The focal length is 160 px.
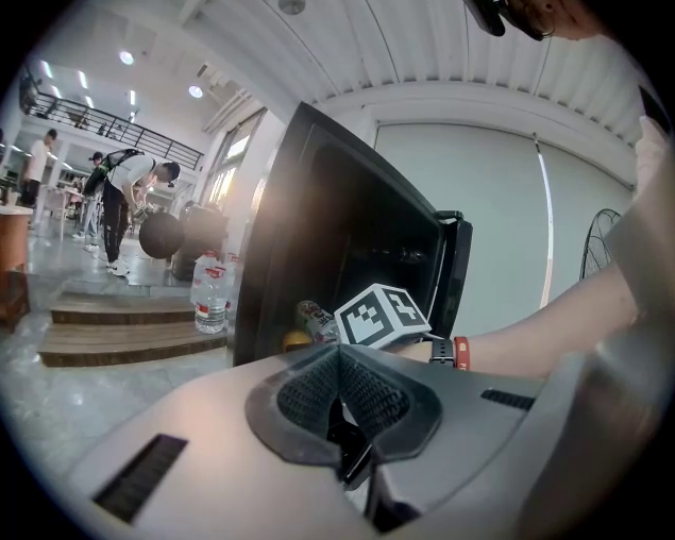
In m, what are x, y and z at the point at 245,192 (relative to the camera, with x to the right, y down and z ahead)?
(-1.551, -1.290, 2.334)

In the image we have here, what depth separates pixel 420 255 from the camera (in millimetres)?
383

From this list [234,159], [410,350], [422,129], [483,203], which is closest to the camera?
[410,350]

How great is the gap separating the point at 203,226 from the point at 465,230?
7.980ft

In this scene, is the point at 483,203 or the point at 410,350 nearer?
the point at 410,350

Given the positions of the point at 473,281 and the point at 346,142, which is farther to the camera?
the point at 473,281

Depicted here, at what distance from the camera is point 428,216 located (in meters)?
0.31

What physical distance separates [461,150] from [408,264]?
185.7 cm

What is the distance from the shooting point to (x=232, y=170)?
352.6cm

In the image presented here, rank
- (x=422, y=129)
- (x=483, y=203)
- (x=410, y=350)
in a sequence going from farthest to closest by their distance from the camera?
(x=422, y=129)
(x=483, y=203)
(x=410, y=350)

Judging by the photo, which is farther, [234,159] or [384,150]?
[234,159]

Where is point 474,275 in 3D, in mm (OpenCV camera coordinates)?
(1168, 53, 1130)

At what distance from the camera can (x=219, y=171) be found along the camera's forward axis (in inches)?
159.22

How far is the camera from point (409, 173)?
1438mm

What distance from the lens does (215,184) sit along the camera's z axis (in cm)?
399.9

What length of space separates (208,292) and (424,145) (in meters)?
2.62

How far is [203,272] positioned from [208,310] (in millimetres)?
392

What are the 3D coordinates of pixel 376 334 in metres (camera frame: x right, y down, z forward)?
(0.039, 0.065, 0.153)

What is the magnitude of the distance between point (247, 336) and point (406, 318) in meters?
0.17

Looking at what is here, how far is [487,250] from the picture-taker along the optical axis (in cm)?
108.7

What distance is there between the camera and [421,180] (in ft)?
4.54

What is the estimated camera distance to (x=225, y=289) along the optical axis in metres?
1.32

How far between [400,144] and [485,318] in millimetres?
1996
